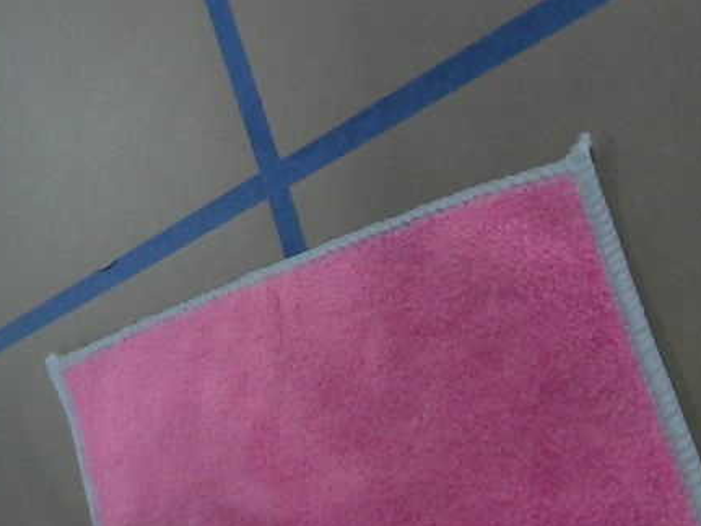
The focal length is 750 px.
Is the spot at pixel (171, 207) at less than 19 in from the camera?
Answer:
yes
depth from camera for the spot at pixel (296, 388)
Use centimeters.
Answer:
26.1 cm
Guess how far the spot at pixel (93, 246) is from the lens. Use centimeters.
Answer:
32.7 cm
